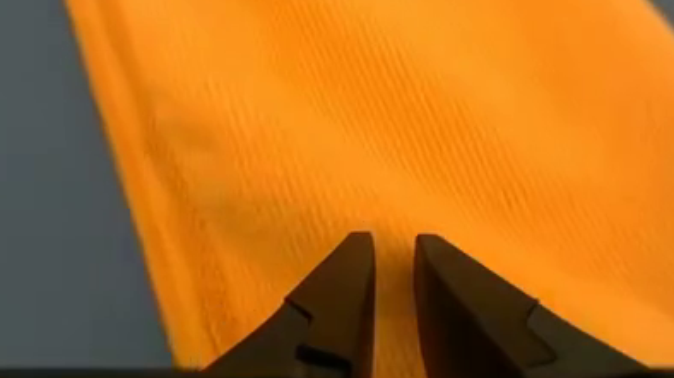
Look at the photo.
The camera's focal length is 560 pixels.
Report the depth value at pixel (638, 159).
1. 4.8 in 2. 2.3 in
1
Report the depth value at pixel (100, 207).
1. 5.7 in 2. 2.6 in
1
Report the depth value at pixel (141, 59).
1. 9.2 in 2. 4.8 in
2
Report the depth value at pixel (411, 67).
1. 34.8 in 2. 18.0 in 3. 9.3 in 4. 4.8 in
4
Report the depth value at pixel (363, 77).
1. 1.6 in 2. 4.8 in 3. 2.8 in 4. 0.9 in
2
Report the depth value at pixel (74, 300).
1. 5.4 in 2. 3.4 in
1
